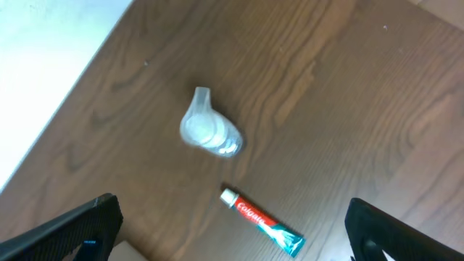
[request] Which fits the blank to make this false, farther from or closer to: 'the toothpaste at x=288, y=239 is ___ the camera than the white bottle at x=210, y=133'?
[reply] closer to
[request] If you set aside whichever of the toothpaste at x=288, y=239 and the white bottle at x=210, y=133 is farther from the camera, is the white bottle at x=210, y=133 what remains?
[reply] yes
[request] Compared with the white bottle at x=210, y=133, does the toothpaste at x=288, y=239 have more room between it and the photo's bottom edge?
[reply] no
[request] Rotate this picture by 180°. Which side is the toothpaste at x=288, y=239 on relative to the white bottle at x=210, y=133, right or left?
[reply] left
[request] Which side of the gripper, from the camera's view, would a correct description put the toothpaste at x=288, y=239 on, left or right?
[reply] right
